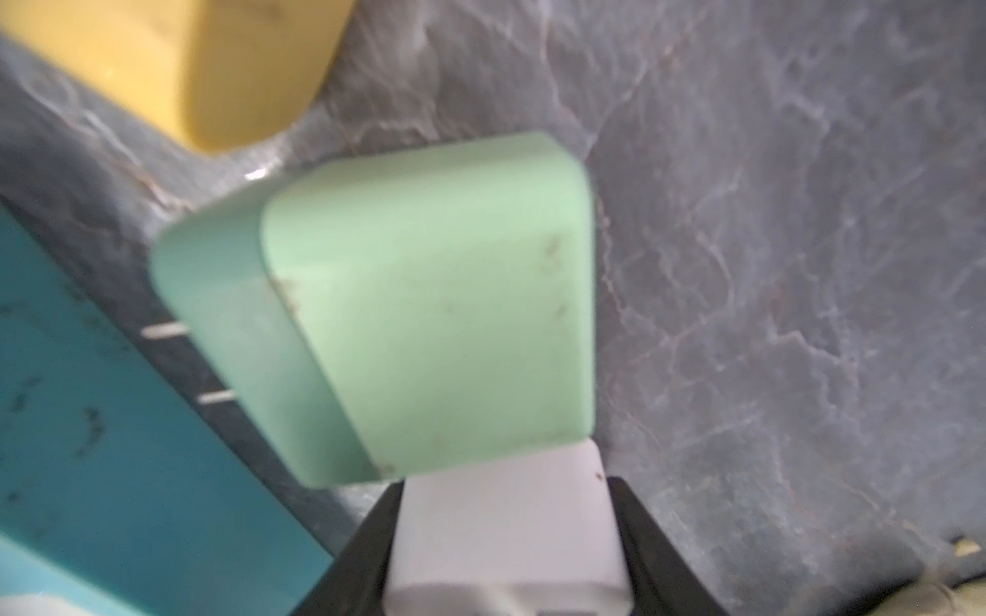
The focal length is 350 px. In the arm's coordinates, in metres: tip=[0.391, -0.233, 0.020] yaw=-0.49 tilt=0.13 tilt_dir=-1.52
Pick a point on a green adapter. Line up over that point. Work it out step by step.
Green adapter: pixel (426, 319)
Where the gripper would land: (495, 480)
Error right in the image ≈ -0.008 m
Error up in the image ≈ 0.073 m
Image right, in the arm's axes = (cos(yaw), sin(yaw)) = (cos(-0.49), sin(-0.49)) = (0.882, -0.471)
Image up, in the arm's axes = (-sin(yaw), cos(yaw)) = (0.471, 0.882)
Move = error right · image right + error up · image up = -0.008 · (0.882, -0.471) + 0.073 · (0.471, 0.882) = (0.027, 0.068) m
New position = tip + move = (0.391, -0.233) + (0.027, 0.068) = (0.418, -0.165) m
Length of the move = √(0.027² + 0.068²) = 0.073 m
Lined up already (within 0.02 m)? 0.073 ≥ 0.02, so no
